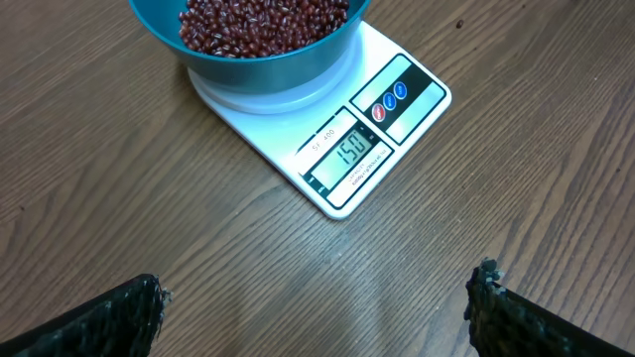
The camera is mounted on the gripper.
Could you work out how far sideways the hand needs to shift to line up with the white scale at x=333, y=129 (m)? Reply in plain English. To be in line with the white scale at x=333, y=129, the fingertips should slide 0.013 meters to the right.
How far does the arm still need to advance before the fingertips are even with the blue bowl at x=270, y=74 (m)? Reply in plain English. Along where the gripper points, the separation between its tips and the blue bowl at x=270, y=74 is 0.139 meters.
How far ahead, along the approach direction, is the white scale at x=333, y=129 from the gripper fingers (m)? Reply in plain English. Only counting the approach direction, the white scale at x=333, y=129 is forward of the fingertip plane by 0.178 meters.
